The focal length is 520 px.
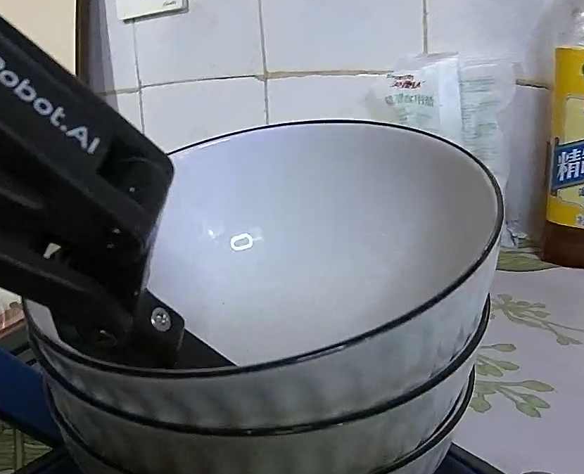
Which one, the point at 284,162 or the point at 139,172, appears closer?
the point at 139,172

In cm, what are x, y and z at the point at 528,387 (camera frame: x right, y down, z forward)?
(11.0, 6.5, 21.6)

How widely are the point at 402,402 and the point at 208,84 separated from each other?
1.563ft

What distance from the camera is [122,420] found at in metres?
0.076

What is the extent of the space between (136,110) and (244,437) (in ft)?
1.762

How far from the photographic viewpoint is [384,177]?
150 millimetres

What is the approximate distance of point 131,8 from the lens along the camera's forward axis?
1.663 feet

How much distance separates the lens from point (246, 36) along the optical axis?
1.563 ft

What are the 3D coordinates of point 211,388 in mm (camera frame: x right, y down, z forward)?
(-11, 21, 70)

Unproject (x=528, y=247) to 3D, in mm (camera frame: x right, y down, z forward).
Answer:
(187, 3, 386)

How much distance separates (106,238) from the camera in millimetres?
82

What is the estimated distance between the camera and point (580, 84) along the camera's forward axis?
315 millimetres

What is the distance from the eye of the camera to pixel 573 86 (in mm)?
318

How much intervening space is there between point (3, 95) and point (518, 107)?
1.322ft

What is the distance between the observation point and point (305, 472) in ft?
0.256

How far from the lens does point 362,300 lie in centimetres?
15.0

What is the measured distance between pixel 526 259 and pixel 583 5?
0.652 ft

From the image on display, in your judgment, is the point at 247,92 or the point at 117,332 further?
the point at 247,92

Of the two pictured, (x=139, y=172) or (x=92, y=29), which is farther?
(x=92, y=29)

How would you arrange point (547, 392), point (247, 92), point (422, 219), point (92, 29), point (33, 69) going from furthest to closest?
1. point (92, 29)
2. point (247, 92)
3. point (547, 392)
4. point (422, 219)
5. point (33, 69)

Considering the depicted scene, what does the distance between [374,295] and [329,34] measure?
0.357 metres

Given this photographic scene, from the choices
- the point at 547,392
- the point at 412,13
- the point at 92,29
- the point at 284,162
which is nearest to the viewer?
the point at 284,162

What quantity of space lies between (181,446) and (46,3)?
60.3 centimetres
